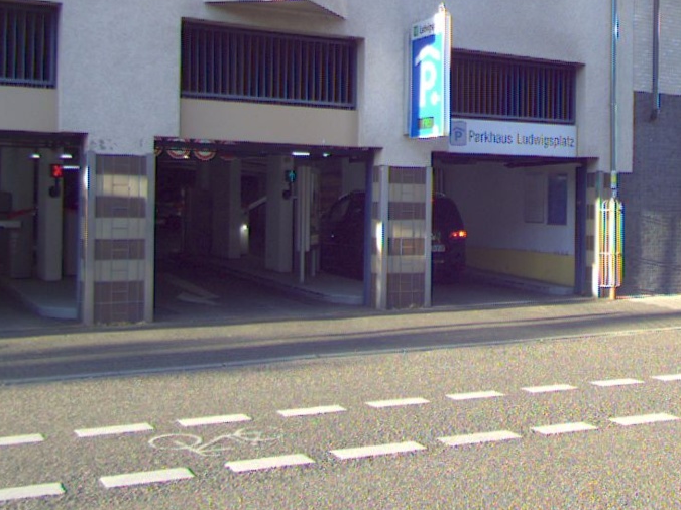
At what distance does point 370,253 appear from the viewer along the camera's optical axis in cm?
1451

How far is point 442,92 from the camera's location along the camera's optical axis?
14.7 metres

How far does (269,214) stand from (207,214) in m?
3.77

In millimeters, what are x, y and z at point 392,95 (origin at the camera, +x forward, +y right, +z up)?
(14379, 781, 2229)

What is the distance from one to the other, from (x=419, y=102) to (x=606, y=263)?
14.7 ft

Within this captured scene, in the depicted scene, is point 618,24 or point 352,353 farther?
point 618,24

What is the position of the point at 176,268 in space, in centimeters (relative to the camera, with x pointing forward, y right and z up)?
(1948, -300, -22)

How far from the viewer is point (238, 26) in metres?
13.6

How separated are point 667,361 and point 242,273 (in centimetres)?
1003

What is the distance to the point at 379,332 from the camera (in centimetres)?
1190

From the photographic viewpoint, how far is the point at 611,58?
52.7ft

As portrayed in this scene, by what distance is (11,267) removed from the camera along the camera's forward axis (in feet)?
57.7

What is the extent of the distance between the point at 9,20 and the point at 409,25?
5.25 metres

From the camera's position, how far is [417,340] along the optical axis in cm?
1134

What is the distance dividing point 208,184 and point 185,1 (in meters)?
9.59

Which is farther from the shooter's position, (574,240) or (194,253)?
(194,253)

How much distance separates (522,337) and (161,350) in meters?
3.91

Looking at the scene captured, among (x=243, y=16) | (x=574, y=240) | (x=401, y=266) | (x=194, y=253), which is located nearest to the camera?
(x=243, y=16)

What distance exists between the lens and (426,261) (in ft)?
57.7

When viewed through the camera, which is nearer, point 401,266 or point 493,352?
point 493,352

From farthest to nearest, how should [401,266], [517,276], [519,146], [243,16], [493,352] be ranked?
[517,276] > [519,146] > [401,266] > [243,16] > [493,352]

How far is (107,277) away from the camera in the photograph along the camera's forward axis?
1291 cm

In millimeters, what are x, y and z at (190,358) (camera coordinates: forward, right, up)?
(10356, -1442, -979)
